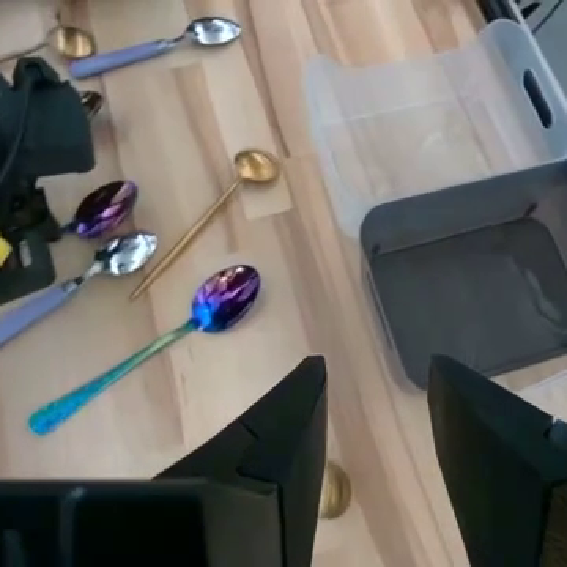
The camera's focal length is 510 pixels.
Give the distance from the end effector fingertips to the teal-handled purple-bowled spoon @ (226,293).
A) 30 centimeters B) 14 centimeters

A

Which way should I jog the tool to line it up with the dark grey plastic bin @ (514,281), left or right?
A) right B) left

A

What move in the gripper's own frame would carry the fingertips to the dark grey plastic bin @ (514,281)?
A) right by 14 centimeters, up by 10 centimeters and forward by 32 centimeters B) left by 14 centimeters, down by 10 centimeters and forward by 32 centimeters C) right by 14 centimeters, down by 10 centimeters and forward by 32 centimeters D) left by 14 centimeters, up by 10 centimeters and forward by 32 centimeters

C

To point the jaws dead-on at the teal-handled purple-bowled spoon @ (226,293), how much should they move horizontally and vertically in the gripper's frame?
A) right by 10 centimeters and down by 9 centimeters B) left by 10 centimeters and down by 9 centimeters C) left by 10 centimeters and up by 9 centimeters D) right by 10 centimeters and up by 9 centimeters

B

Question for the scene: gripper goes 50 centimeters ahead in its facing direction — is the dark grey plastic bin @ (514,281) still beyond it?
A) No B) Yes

A

